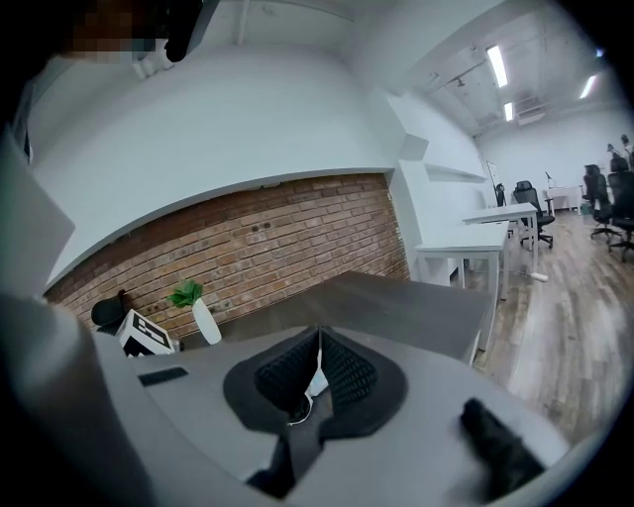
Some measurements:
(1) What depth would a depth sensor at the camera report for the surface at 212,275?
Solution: 73.1 centimeters.
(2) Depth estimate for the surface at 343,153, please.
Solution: 89.2 centimeters.
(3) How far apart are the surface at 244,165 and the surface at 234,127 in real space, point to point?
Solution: 28.4 centimeters.
